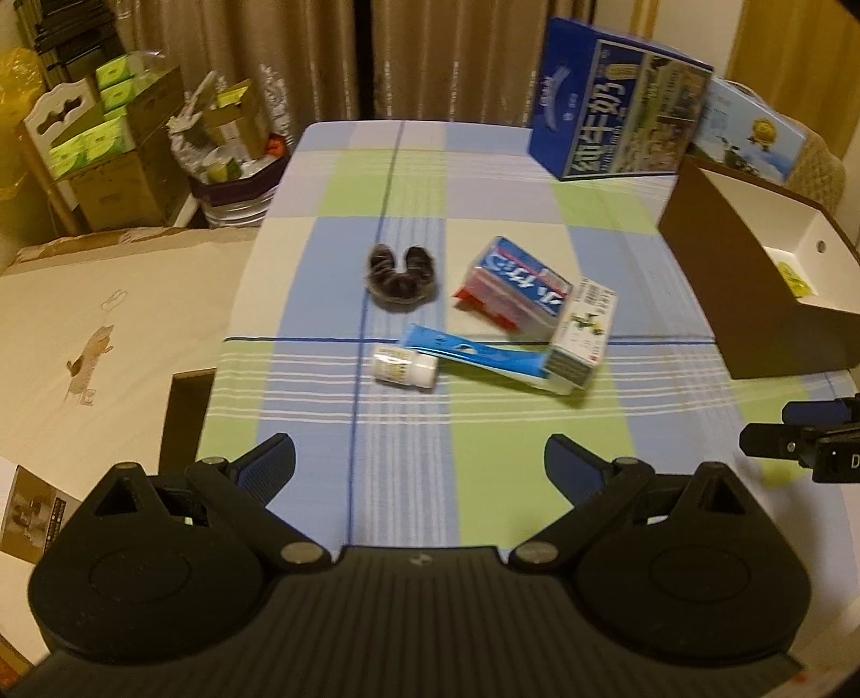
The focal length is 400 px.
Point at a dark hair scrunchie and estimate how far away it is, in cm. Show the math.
Pixel: (399, 275)
Edges: (367, 274), (435, 277)
Size in the image = sqrt((435 - 367)**2 + (277 - 274)**2) = 68 px
Actual size ~ 5.8 cm
Depth = focal length * actual size / size in the image = 400 * 5.8 / 68 = 34.1 cm
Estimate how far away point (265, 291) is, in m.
0.362
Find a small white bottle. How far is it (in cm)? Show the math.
Pixel: (406, 366)
Edges: (372, 361), (436, 373)
Size in the image = sqrt((436 - 372)**2 + (373 - 361)**2) = 65 px
Actual size ~ 4.8 cm
Depth = focal length * actual size / size in the image = 400 * 4.8 / 65 = 29.5 cm
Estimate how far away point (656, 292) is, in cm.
38.5
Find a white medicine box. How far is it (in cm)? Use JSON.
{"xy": [583, 336], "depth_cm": 28.3}
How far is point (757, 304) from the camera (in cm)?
28.0
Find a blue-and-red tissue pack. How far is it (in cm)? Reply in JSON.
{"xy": [519, 283], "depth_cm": 30.7}
